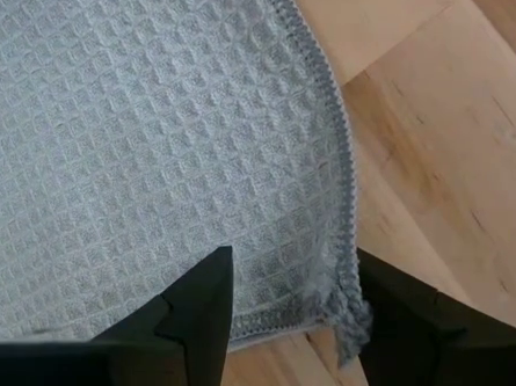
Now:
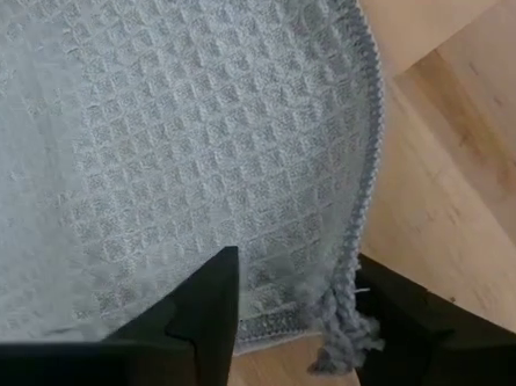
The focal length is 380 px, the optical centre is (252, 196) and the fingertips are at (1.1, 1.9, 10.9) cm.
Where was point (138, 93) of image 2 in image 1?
[100, 109]
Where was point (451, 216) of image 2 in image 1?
[381, 225]
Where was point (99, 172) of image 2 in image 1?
[73, 186]
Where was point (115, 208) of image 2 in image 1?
[91, 218]
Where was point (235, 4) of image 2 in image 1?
[187, 25]
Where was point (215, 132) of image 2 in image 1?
[177, 144]
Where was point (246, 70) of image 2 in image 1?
[202, 86]
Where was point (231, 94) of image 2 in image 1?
[190, 109]
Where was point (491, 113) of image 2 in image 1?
[413, 130]
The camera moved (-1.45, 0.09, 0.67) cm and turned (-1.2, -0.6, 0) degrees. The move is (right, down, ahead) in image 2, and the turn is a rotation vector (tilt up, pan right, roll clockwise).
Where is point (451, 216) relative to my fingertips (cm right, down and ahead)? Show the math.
In image 1: (381, 225)
Lens distortion: small
Without the rotation = (381, 225) rotated by (1.2, 0.6, 0) degrees = (385, 217)
Shift in x = 385 - 451 = -66 px
Pixels from centre = 385 - 252 = 133 px
Depth = (focal length * move right - pixels from centre * move ahead) / shift = (380 * (-1.45) - 133 * 0.67) / (-66) = (-551 - 89.11) / (-66) = -640.11 / (-66) = 9.7 cm
Right of the camera = (x - centre x) * depth / focal length = (451 - 252) * 9.7 / 380 = 5.1 cm
Down from the camera = (y - centre y) * depth / focal length = (216 - 196) * 9.7 / 380 = 0.5 cm
Offset = (right, down, depth) - fingertips = (5.1, 0.5, 9.7) - (1.1, 1.9, 10.9) = (4.0, -1.4, -1.2) cm
Between the fingers? maybe
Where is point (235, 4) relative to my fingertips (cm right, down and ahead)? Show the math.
In image 1: (187, 25)
Lens distortion: small
Without the rotation = (187, 25) rotated by (1.2, 0.6, 0) degrees = (190, 16)
Shift in x = 190 - 235 = -45 px
Pixels from centre = 190 - 252 = -62 px
Depth = (focal length * move right - pixels from centre * move ahead) / shift = (380 * (-1.45) - (-62) * 0.67) / (-45) = (-551 - (-41.54)) / (-45) = -509.46 / (-45) = 11.3 cm
Right of the camera = (x - centre x) * depth / focal length = (235 - 252) * 11.3 / 380 = -0.5 cm
Down from the camera = (y - centre y) * depth / focal length = (4 - 196) * 11.3 / 380 = -5.7 cm
Offset = (right, down, depth) - fingertips = (-0.5, -5.7, 11.3) - (1.1, 1.9, 10.9) = (-1.6, -7.6, 0.4) cm
Between the fingers? no
